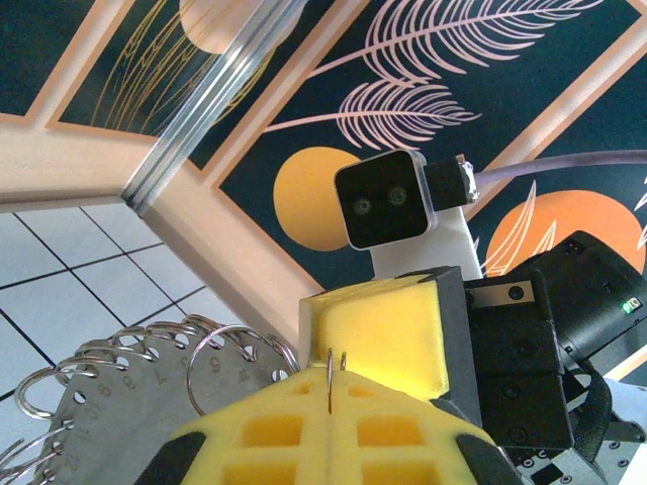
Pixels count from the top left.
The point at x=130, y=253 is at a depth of 58 centimeters.
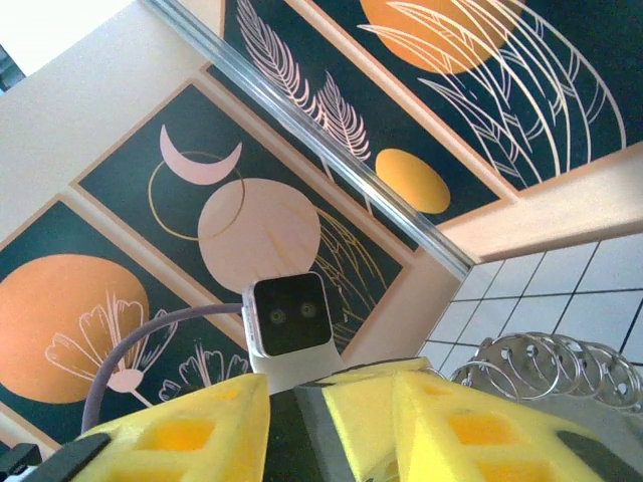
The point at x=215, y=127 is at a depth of 83 centimeters.
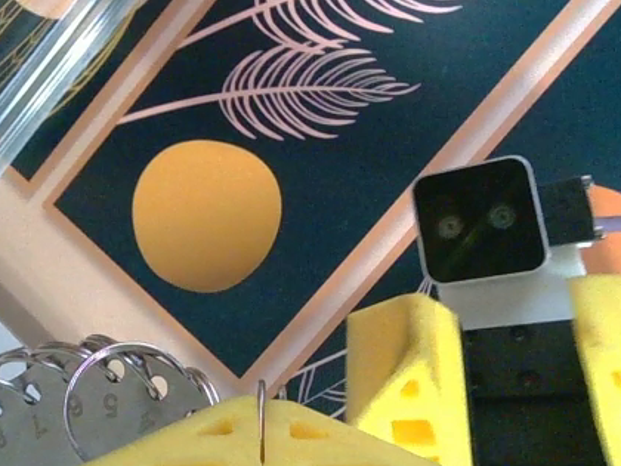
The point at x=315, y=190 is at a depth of 66 centimeters.
